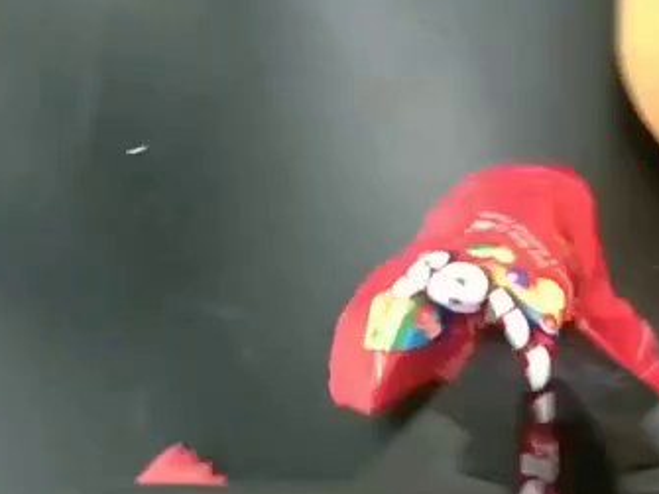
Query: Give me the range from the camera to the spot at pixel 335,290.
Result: 14.4 centimetres.
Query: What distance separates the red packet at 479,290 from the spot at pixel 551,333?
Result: 1.3 centimetres.
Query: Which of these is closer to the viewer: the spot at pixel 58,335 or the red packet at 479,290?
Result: The red packet at 479,290.
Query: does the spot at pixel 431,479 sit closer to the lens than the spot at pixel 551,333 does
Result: Yep.
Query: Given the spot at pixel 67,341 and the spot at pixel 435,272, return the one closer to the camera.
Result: The spot at pixel 435,272.
